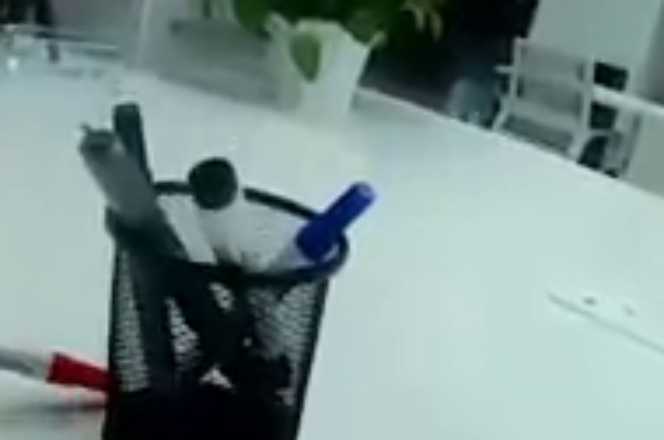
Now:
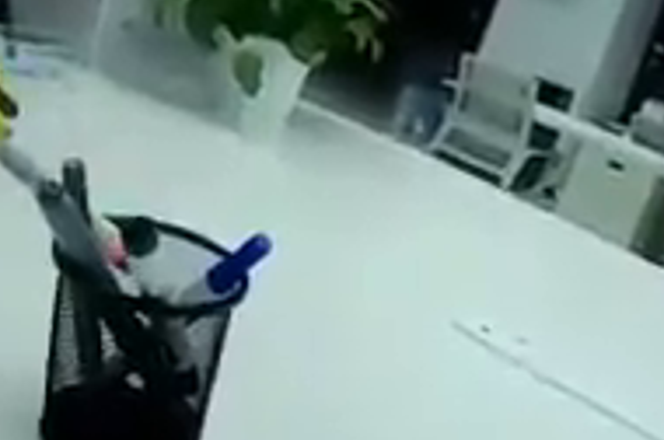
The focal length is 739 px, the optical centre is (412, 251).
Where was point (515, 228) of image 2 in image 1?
[599, 197]
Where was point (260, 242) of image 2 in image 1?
[358, 195]
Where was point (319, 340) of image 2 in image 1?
[415, 321]
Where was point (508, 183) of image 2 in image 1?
[575, 161]
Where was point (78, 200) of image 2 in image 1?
[133, 153]
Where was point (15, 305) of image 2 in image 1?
[73, 302]
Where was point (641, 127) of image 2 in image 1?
out of view
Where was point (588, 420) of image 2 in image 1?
out of view
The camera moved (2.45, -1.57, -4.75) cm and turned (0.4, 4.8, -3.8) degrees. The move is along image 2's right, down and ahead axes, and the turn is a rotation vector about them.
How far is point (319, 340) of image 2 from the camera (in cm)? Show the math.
In image 1: (415, 321)
Lens distortion: small
Without the rotation = (415, 321) rotated by (-0.4, -4.8, 3.8) degrees = (348, 324)
Parallax in x = 348 - 319 = 29 px
Pixels from centre = 348 - 412 = -64 px
Depth = (focal length × move right - pixels from centre × move ahead) / parallax = (739 × 2.45 - (-64) × (-4.75)) / 29 = (1810.55 - 304) / 29 = 1506.55 / 29 = 51.9 cm
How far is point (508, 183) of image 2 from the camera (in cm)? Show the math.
In image 1: (575, 161)
Lens distortion: small
Without the rotation = (575, 161) rotated by (-0.4, -4.8, 3.8) degrees = (516, 176)
Parallax in x = 516 - 508 = 8 px, too small to triangulate
Estimated depth ≈ 345.6 cm
